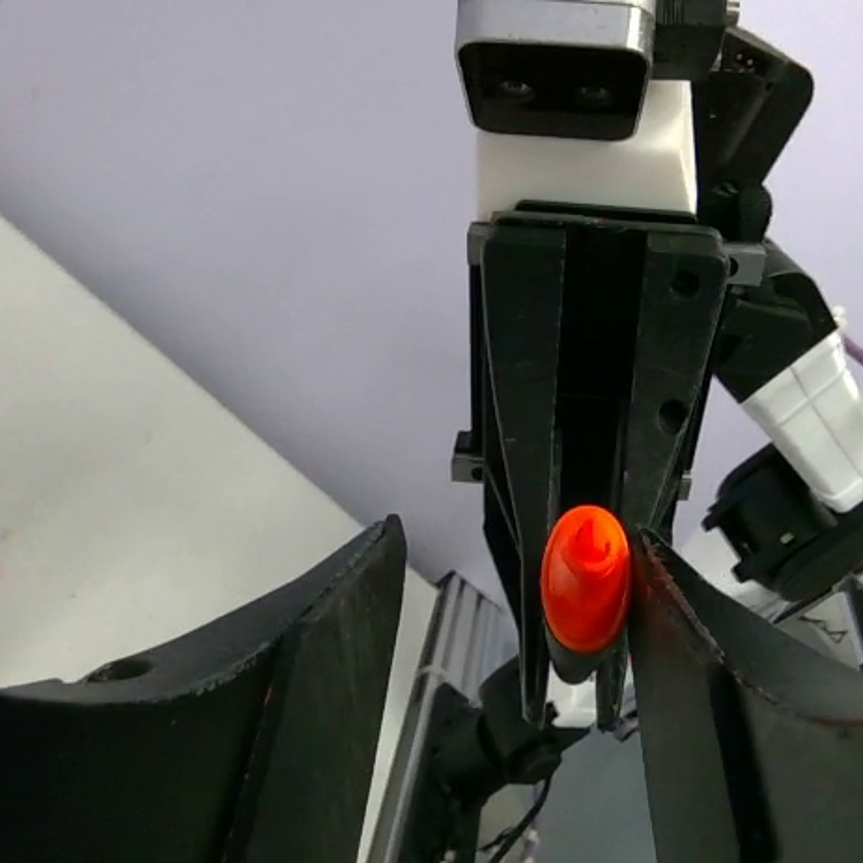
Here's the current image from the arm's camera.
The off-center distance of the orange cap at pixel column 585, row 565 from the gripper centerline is 0.014 meters to the right.
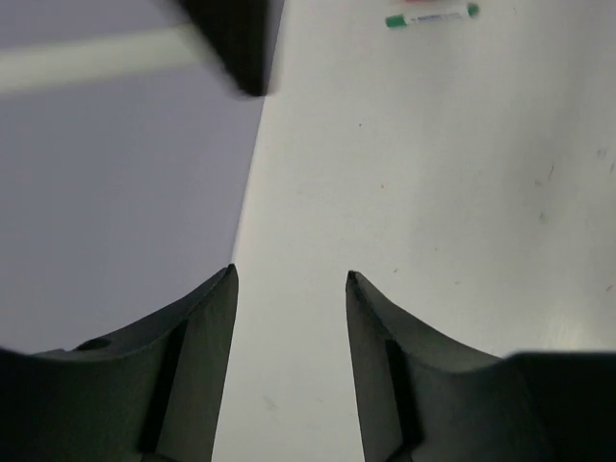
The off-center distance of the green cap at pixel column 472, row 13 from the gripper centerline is 0.187 meters to the right.
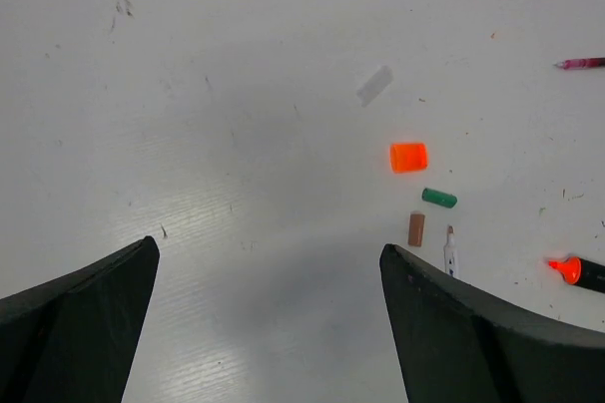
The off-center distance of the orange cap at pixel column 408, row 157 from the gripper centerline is 0.123 meters to the right.
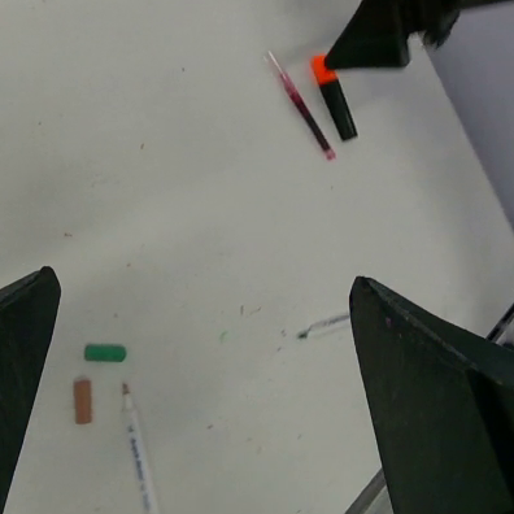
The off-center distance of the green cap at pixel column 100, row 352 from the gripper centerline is 0.092 meters to the left.
